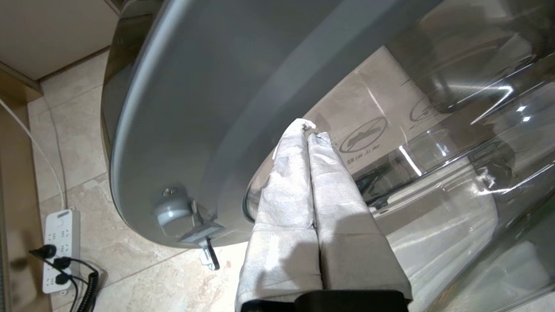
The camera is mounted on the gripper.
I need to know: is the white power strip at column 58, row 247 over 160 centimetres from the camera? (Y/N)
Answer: N
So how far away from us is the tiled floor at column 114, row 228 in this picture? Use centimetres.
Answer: roughly 93.4 centimetres
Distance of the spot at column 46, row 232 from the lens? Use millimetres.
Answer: roughly 961 millimetres
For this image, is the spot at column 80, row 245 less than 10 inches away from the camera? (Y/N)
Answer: N
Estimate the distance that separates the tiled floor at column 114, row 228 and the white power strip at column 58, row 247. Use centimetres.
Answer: roughly 17.4 centimetres
